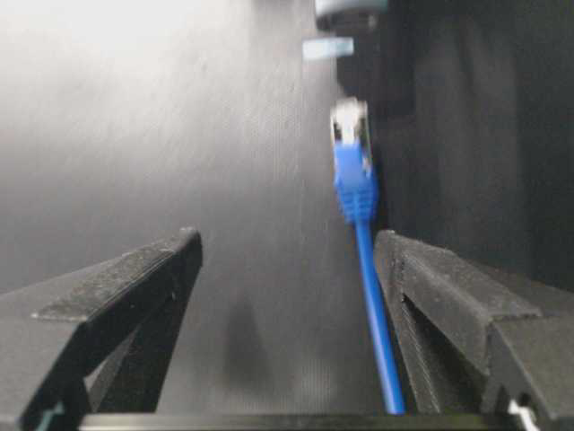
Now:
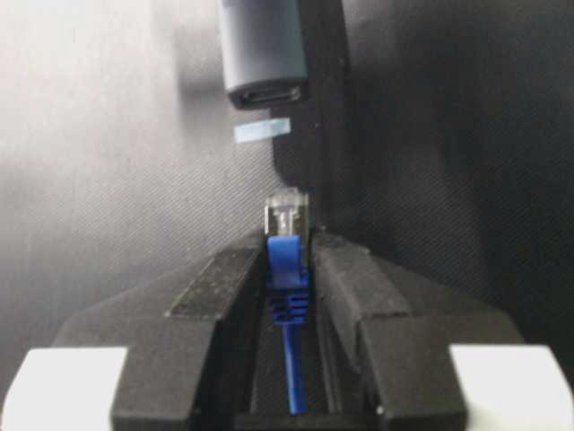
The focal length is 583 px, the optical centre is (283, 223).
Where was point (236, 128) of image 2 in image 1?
[304, 43]
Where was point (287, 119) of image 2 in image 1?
[351, 39]
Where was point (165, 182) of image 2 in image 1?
[236, 91]
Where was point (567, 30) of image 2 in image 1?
out of view
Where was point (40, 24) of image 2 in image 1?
out of view
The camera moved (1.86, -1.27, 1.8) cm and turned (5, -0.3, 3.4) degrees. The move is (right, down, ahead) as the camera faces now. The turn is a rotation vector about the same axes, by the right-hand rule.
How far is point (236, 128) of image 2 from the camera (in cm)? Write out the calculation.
Same point in image 1: (304, 43)
Lens distortion: small
With the camera's turn undone = (304, 43) rotated by (-5, 0.3, -3.4) degrees = (298, 96)
Shift in x = 298 − 236 = 62 px
Pixels from centre = 298 − 283 = 15 px
Depth = (focal length × move right − pixels from centre × move ahead) ÷ shift = (583 × 1.86 − 15 × 1.8) ÷ 62 = (1084.38 − 27) ÷ 62 = 1057.38 ÷ 62 = 17.1 cm
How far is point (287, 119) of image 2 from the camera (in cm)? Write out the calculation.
Same point in image 1: (351, 39)
Lens distortion: small
With the camera's turn undone = (351, 39) rotated by (-5, 0.3, -3.4) degrees = (343, 90)
Shift in x = 343 − 287 = 56 px
Pixels from centre = 343 − 283 = 60 px
Depth = (focal length × move right − pixels from centre × move ahead) ÷ shift = (583 × 1.86 − 60 × 1.8) ÷ 56 = (1084.38 − 108) ÷ 56 = 976.38 ÷ 56 = 17.4 cm
